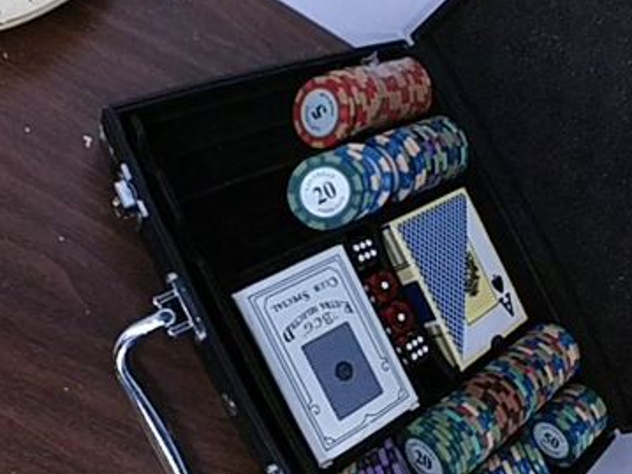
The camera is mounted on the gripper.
The camera is separated from pixel x=398, y=13 by 37.0 centimeters.
The range from the camera to pixel x=183, y=173 is 28.7 centimeters.
Along the camera's viewing axis, pixel x=90, y=37 is 30.8 centimeters out.
The depth of pixel x=537, y=448 is 32.1 centimeters.
